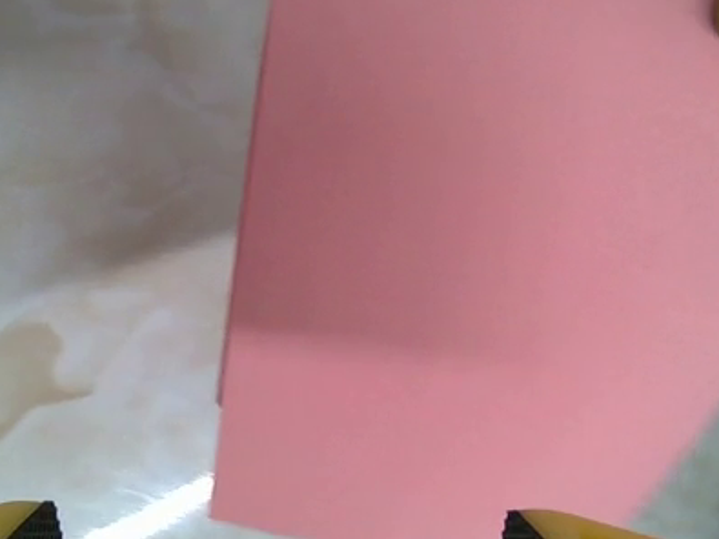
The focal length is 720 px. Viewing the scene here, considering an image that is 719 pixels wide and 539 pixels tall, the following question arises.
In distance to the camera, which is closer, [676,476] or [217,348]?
[217,348]

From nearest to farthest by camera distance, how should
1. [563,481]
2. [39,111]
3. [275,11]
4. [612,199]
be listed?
[275,11] < [612,199] < [563,481] < [39,111]

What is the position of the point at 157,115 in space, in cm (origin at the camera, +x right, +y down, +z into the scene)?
(-5.8, -4.4, 20.1)

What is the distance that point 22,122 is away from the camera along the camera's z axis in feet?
0.58

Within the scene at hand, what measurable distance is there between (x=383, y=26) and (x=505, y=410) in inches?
2.92

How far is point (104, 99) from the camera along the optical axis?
0.19m

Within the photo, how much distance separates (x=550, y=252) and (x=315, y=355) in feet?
0.14

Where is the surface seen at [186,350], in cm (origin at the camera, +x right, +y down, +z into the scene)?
(-5.2, 2.4, 21.1)

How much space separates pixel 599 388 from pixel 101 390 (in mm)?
131

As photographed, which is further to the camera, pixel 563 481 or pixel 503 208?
pixel 563 481

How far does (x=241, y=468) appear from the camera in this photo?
137mm

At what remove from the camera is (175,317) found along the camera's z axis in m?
0.21

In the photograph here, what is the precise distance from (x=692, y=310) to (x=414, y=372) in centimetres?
4.9

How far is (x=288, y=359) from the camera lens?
0.414ft

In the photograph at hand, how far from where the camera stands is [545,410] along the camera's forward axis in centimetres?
13.9

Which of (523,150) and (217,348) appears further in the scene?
(217,348)

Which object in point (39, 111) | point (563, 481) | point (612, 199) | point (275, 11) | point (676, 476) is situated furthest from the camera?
point (676, 476)

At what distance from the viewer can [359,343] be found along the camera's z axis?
0.414 feet

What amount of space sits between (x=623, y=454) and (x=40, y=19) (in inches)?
6.77

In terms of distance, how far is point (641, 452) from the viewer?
14.8cm

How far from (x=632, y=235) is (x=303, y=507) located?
0.262 feet

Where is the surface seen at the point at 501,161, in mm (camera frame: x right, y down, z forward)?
(21, -17, 114)

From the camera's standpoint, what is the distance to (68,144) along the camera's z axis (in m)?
0.18
